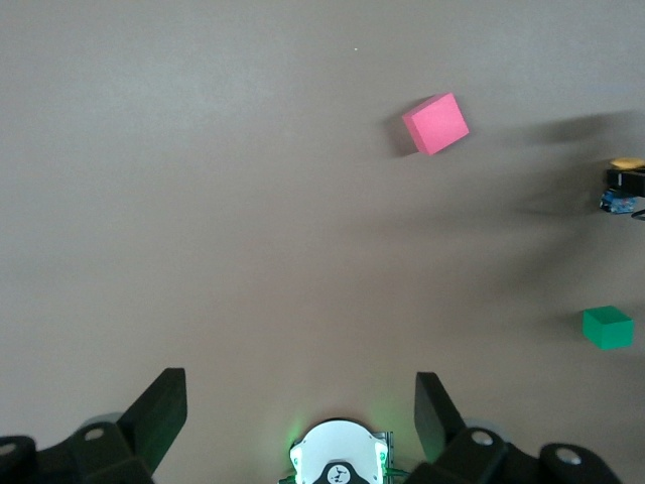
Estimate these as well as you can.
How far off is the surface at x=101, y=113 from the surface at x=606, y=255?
The distance from the surface at x=606, y=255 to the surface at x=101, y=113 is 0.818 m.
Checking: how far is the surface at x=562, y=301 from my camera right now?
In camera coordinates, the surface at x=562, y=301 has a depth of 0.665 m.
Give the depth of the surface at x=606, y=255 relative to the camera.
The surface at x=606, y=255 has a depth from the camera of 0.639 m.
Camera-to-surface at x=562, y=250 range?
The scene depth at the surface at x=562, y=250 is 0.636 m.
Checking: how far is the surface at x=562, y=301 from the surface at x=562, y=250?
Measured in 3D, the distance from the surface at x=562, y=301 to the surface at x=562, y=250 is 0.095 m.
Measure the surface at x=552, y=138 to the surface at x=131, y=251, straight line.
The direct distance between the surface at x=552, y=138 and the surface at x=131, y=251 works out to 0.675 m.
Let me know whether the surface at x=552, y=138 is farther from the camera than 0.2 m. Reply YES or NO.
YES
